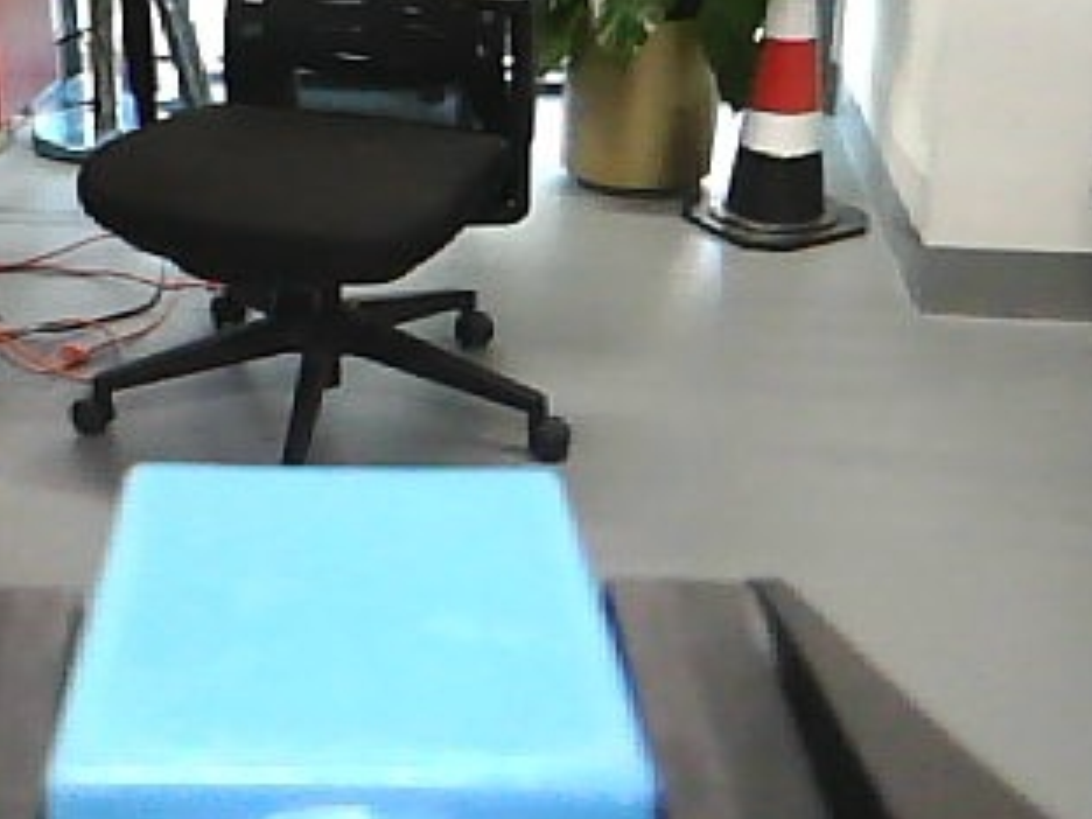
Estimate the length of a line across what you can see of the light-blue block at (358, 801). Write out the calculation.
Real span: about 2.9 cm
Edges: (50, 801), (656, 801)
Apparent span = 656 - 50 = 606 px
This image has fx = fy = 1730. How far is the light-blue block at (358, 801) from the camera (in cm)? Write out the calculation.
Distance from the camera = focal length * real span / apparent span = 1730 * 2.9 / 606 = 8.3 cm
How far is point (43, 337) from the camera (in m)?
2.610
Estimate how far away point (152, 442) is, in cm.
233.0
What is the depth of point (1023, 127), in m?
2.459
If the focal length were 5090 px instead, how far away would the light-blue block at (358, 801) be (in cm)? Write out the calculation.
Distance from the camera = focal length * real span / apparent span = 5090 * 2.9 / 606 = 24.4 cm
